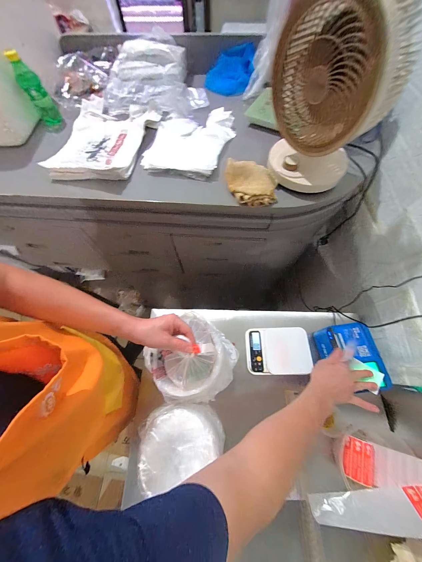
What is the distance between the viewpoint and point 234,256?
0.719 m

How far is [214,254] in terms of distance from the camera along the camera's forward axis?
72.6 centimetres

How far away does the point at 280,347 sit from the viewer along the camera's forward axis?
1.944 feet

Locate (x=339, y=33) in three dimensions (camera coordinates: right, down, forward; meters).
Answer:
(0.190, -0.367, 0.295)

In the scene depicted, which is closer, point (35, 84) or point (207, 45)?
point (35, 84)

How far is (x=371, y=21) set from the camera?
25.6cm

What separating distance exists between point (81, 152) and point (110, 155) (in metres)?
0.096

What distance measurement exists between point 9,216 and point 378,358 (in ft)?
3.837

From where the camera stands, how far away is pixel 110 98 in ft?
2.147

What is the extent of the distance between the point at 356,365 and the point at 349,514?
304mm

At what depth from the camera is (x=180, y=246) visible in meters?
0.700

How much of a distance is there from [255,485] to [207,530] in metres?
0.089

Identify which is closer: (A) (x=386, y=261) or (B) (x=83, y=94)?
(A) (x=386, y=261)

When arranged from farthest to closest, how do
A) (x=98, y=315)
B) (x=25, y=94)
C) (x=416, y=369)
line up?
(x=25, y=94), (x=416, y=369), (x=98, y=315)

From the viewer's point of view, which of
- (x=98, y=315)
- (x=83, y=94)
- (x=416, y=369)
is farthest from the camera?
(x=83, y=94)

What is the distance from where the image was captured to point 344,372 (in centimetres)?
45.4

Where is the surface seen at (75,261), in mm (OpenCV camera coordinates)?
(-596, -87, 879)

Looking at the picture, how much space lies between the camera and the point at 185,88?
630mm

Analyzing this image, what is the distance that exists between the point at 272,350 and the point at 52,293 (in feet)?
1.824

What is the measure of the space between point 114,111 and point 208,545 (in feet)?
3.313

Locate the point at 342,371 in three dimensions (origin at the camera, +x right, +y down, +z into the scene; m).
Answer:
(0.300, 0.208, 0.455)

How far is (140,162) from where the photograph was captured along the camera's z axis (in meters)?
0.565

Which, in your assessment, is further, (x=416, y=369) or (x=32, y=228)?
(x=32, y=228)
